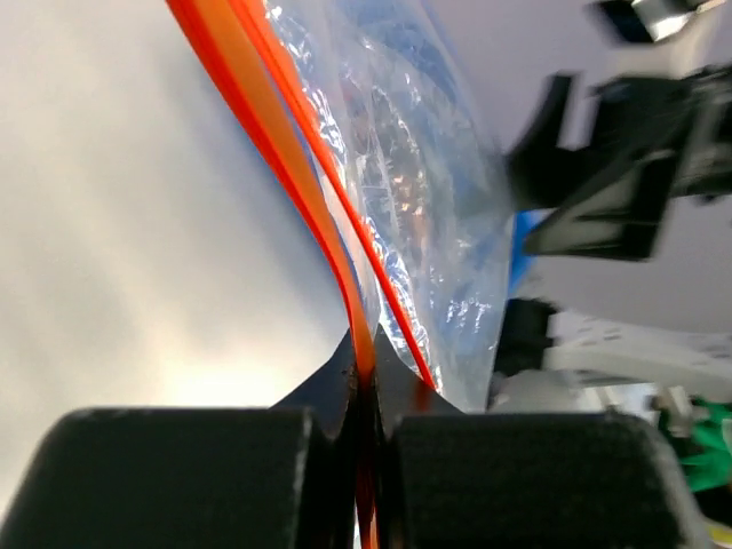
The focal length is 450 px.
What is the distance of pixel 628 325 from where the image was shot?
0.51 meters

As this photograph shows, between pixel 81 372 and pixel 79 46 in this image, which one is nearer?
pixel 81 372

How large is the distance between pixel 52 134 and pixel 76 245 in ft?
0.32

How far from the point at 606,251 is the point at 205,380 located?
341 mm

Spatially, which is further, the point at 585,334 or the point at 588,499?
the point at 585,334

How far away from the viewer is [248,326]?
1.464 ft

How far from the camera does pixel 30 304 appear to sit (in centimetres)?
33.2

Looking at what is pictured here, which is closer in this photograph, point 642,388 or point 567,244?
point 567,244

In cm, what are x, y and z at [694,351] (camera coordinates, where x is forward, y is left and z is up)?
(47.3, -35.7, -8.7)

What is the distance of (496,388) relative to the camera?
0.70 m

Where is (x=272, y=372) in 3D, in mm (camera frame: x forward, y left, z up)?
(451, 94, -102)

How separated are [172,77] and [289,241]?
20.9cm

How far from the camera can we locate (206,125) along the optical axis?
476 mm

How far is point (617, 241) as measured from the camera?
0.26 metres

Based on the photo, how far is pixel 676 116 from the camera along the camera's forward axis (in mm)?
238

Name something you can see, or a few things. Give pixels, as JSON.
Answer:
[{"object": "strip", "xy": [285, 138]}]

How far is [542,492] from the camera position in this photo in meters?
0.03

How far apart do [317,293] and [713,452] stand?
131.3 centimetres
